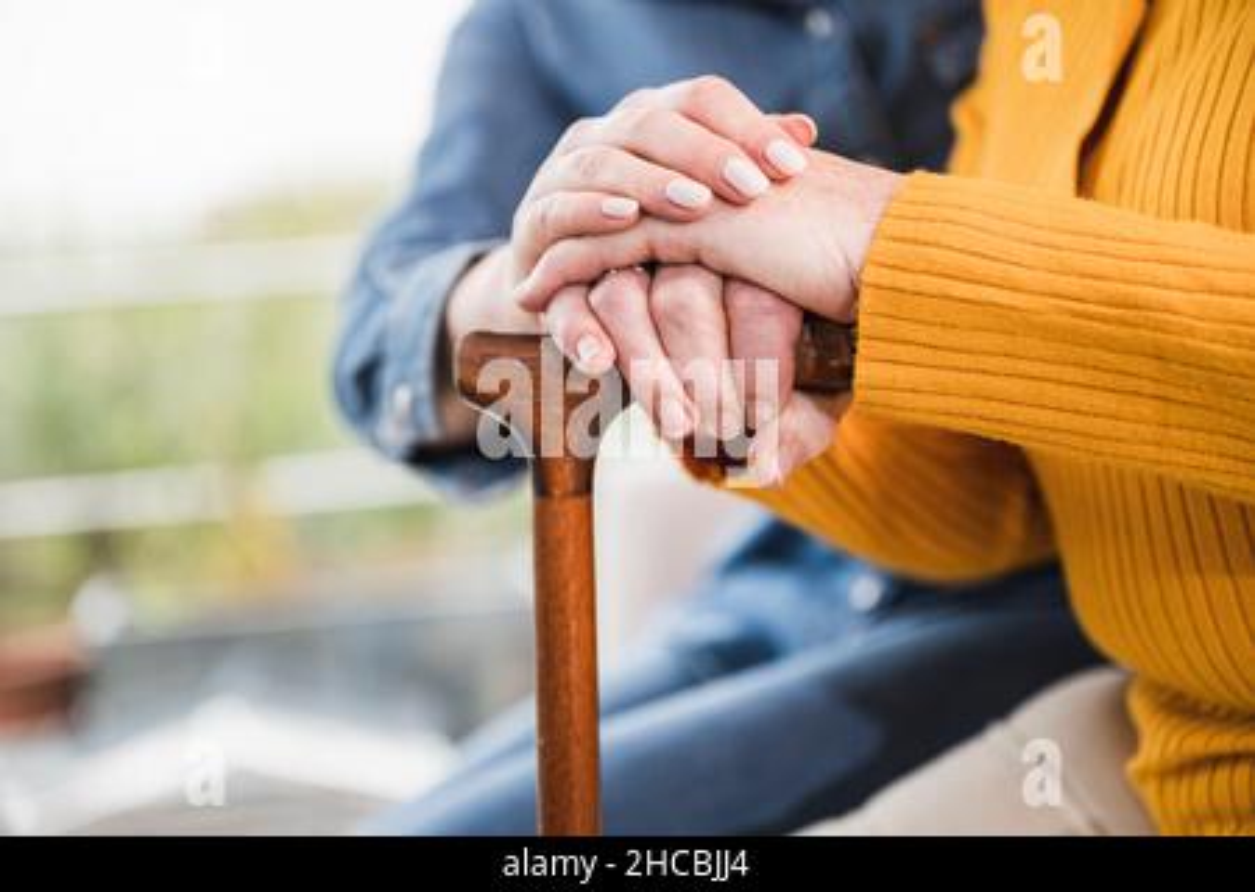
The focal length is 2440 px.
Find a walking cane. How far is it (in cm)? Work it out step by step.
Location: (575, 536)
Edge pixels: (542, 832), (609, 374)
Size in pixels = √((609 - 542)² + (832 - 374)²) = 463 px
Real size ≈ 15.8 cm
Depth = focal length × real size / size in pixels = 2440 × 15.8 / 463 = 83.3 cm
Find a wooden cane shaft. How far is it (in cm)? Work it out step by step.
Location: (564, 662)
Edge pixels: (561, 461), (570, 834)
Size in pixels = √((570 - 561)² + (834 - 461)²) = 373 px
Real size ≈ 12.8 cm
Depth = focal length × real size / size in pixels = 2440 × 12.8 / 373 = 83.7 cm
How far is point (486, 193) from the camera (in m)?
1.14
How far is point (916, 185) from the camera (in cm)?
80.8
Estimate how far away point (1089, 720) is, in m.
1.03
